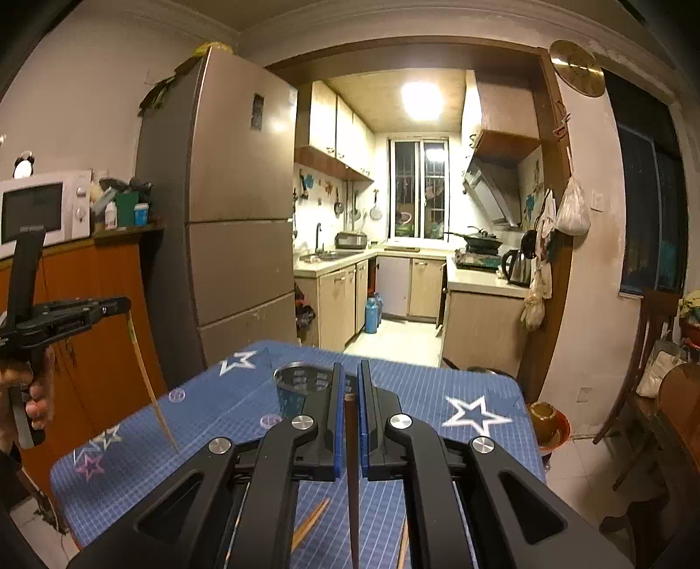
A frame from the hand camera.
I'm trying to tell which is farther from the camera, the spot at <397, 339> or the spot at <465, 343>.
Looks like the spot at <397, 339>.
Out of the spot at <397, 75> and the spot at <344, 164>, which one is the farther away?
The spot at <344, 164> is farther.
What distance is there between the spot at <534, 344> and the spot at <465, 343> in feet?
1.3 feet or so.
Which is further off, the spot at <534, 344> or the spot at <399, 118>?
The spot at <399, 118>, it's more distant.
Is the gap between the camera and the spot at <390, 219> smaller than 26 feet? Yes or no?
yes
